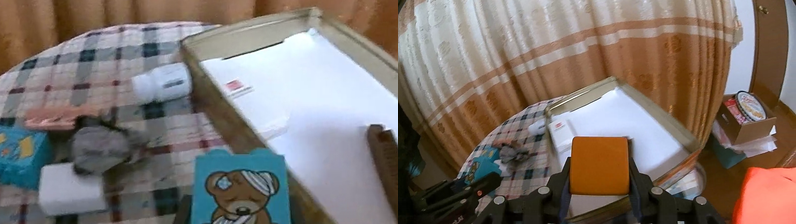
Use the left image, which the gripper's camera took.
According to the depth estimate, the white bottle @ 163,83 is 0.297 m from the camera.
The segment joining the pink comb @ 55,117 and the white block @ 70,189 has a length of 0.066 m.
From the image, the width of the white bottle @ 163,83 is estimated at 0.034 m.
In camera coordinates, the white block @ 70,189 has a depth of 0.207 m.
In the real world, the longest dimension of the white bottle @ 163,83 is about 0.058 m.
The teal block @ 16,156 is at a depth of 0.210 m.
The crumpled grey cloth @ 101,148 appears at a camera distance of 0.214 m.
